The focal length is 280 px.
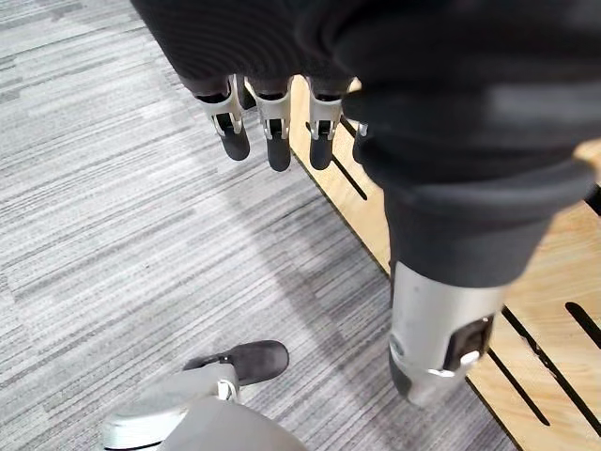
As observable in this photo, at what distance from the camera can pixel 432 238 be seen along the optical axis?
64 mm

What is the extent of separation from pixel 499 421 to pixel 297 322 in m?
0.492

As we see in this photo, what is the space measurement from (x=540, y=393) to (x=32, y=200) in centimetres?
102.7

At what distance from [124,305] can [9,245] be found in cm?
27.4

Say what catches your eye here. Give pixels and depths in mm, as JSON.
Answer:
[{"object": "wooden stand", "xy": [554, 281], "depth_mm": 313}]

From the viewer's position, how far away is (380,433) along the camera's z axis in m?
0.571

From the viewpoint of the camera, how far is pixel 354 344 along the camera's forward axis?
0.635 meters

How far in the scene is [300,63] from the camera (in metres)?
0.081

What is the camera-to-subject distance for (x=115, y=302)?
0.574m

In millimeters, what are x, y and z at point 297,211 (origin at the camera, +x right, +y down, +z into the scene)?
(-33, -56, 740)

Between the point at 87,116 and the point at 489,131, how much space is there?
0.962 m

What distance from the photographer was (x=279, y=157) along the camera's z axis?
19.0 centimetres

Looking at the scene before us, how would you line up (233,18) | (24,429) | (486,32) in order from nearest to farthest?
(486,32) → (233,18) → (24,429)

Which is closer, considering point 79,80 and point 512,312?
point 512,312

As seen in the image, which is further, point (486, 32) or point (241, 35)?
point (241, 35)

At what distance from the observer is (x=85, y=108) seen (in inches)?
29.24

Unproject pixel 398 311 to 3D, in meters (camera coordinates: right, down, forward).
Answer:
(0.027, 0.024, 0.086)

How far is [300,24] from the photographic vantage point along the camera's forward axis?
5.9 cm
